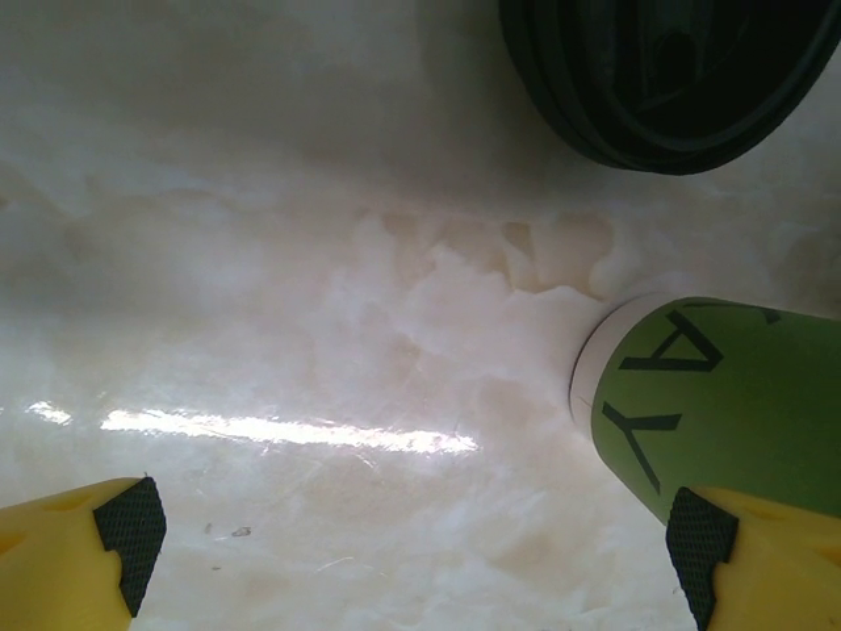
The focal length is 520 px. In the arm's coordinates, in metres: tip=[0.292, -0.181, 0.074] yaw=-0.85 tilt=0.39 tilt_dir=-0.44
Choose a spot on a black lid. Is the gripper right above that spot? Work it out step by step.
Black lid: pixel (659, 86)
Going straight down, the gripper lands at: (340, 378)
Gap right in the picture ≈ 0.079 m
Gap up in the picture ≈ 0.080 m
Picture right, in the arm's axes = (cos(yaw), sin(yaw)) = (cos(-0.85), sin(-0.85)) = (0.660, -0.751)
Picture up, in the arm's axes = (-sin(yaw), cos(yaw)) = (0.751, 0.660)
Move = gap right * picture right + gap up * picture up = 0.079 * (0.660, -0.751) + 0.080 * (0.751, 0.660) = (0.112, -0.007) m
Target = tip + move = (0.292, -0.181) + (0.112, -0.007) = (0.404, -0.188) m
Length of the move = sqrt(0.112^2 + (-0.007)^2) = 0.112 m
Lined up (within 0.02 m)? 0.112 >= 0.02, so no
